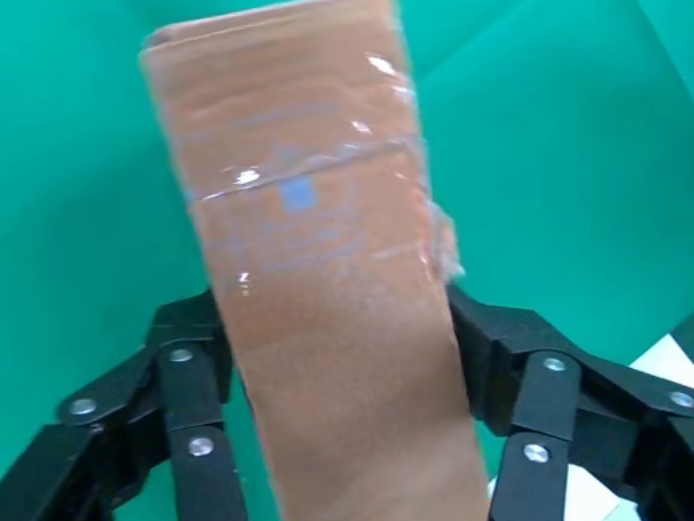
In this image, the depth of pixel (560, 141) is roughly 40.7 centimetres.
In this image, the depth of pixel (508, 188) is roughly 40.2 centimetres.
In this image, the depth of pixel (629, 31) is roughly 40.7 centimetres.
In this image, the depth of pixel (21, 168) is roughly 30.5 centimetres.
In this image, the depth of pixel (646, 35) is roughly 41.1 centimetres.
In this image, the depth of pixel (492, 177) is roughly 39.7 centimetres.
